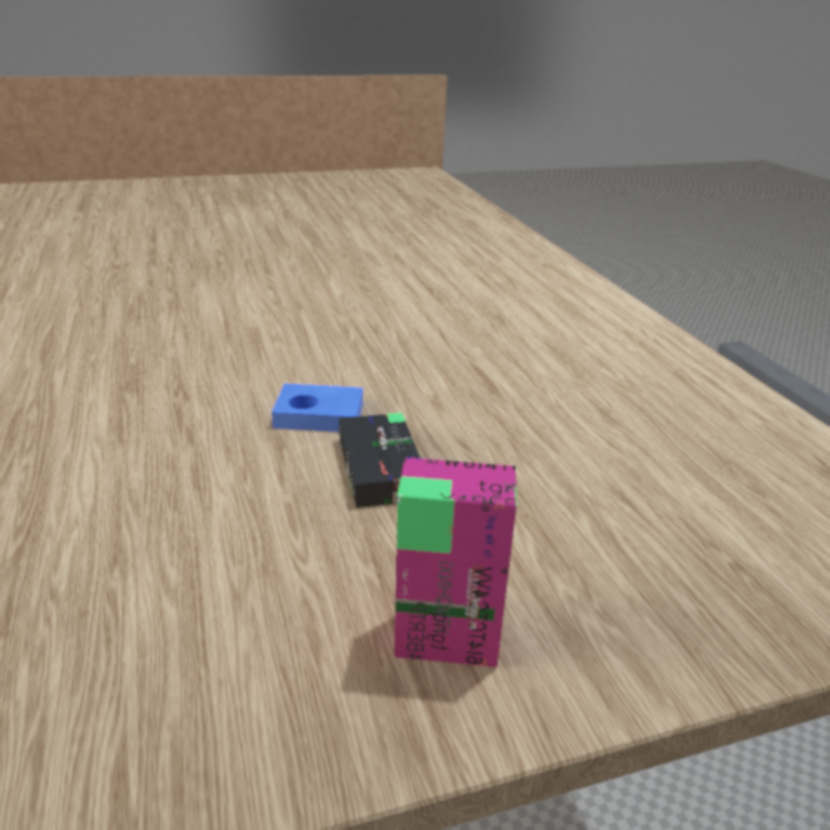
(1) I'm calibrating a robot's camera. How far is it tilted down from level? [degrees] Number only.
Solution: 30
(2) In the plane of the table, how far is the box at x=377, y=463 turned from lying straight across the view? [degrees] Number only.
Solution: 78
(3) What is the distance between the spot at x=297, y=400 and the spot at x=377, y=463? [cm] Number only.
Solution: 15
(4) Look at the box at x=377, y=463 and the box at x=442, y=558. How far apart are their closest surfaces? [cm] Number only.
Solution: 12
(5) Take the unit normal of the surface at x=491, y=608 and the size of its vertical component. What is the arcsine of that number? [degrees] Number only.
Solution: 0
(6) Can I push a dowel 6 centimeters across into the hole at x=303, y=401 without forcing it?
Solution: no
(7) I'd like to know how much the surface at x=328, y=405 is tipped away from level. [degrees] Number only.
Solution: 0
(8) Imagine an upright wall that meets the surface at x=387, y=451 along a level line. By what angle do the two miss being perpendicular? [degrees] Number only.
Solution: 0
